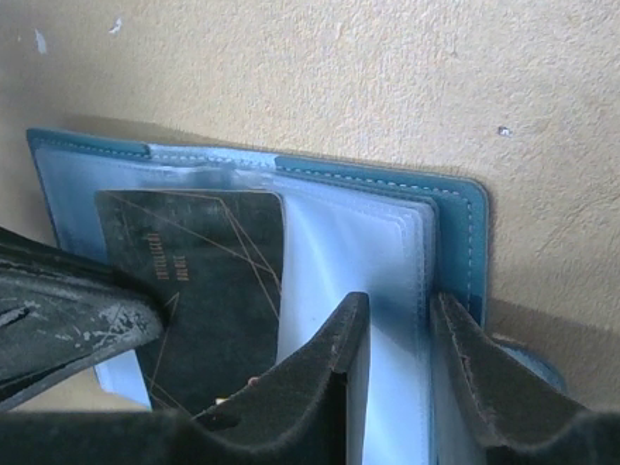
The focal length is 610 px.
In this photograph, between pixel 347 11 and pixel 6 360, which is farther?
pixel 6 360

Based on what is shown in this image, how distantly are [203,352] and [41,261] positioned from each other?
52mm

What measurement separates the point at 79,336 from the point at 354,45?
0.11 metres

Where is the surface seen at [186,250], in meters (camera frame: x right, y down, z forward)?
(-0.034, 0.005, 0.181)

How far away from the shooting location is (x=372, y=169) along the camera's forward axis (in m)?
0.15

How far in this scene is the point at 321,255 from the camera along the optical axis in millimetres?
161

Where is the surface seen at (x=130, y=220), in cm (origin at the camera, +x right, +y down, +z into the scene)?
(-5.1, -0.3, 18.9)

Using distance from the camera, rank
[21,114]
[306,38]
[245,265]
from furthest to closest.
[21,114], [245,265], [306,38]

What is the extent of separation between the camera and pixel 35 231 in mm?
252

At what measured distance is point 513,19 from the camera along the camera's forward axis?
11.6cm

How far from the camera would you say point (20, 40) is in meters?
0.21

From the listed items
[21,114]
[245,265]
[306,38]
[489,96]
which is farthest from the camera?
[21,114]

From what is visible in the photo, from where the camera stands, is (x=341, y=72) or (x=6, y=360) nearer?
(x=341, y=72)

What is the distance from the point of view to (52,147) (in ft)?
0.71

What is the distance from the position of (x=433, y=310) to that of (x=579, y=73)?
0.198 feet

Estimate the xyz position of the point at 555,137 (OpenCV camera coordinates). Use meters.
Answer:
(0.050, -0.019, 0.119)

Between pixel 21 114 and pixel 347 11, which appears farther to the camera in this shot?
pixel 21 114

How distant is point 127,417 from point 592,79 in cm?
10.6

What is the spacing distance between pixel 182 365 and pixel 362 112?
0.10 meters

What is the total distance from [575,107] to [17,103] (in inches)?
7.46

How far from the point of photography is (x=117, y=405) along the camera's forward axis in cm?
26.6

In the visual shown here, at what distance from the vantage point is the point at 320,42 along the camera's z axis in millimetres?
145

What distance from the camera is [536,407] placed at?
0.07m
